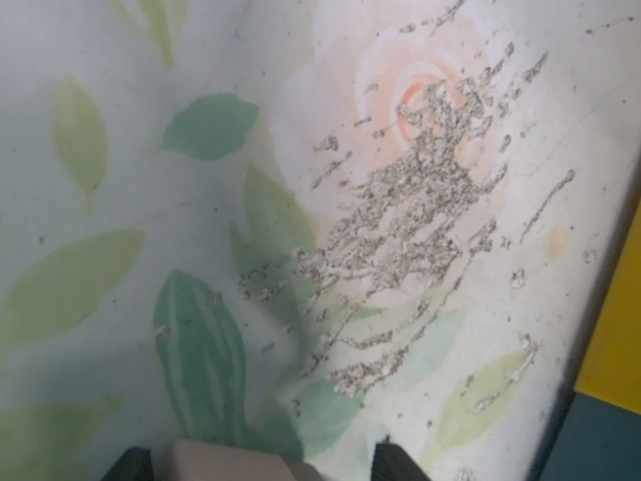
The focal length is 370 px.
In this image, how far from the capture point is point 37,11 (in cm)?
7.2

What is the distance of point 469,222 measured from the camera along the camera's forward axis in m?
0.14

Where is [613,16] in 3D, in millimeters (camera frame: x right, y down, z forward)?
(119, -87, 175)

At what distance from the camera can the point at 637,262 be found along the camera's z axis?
17.8cm

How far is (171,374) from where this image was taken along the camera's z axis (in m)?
0.09

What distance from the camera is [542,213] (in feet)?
0.53

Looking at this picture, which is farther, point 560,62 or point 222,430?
point 560,62

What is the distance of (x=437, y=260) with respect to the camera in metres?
0.14

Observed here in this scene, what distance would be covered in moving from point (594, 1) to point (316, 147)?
0.14 m

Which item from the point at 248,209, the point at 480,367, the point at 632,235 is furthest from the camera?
the point at 632,235

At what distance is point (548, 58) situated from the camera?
6.15 inches

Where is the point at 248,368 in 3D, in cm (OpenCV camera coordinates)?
(-2.1, 3.4, 10.2)

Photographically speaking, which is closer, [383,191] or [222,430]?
[222,430]

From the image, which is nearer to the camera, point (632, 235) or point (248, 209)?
point (248, 209)

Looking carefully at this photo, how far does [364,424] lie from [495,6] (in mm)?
142

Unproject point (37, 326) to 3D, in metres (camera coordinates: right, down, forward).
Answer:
(-0.065, 0.019, 0.075)

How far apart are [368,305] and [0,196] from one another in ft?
0.34

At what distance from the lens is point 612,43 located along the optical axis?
17.6 centimetres

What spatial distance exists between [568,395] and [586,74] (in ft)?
0.41

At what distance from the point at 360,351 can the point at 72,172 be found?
3.74 inches

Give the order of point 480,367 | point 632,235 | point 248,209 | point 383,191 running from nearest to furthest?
point 248,209
point 383,191
point 480,367
point 632,235

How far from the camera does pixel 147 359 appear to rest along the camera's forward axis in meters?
0.09

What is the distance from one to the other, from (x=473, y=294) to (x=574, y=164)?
0.07 m
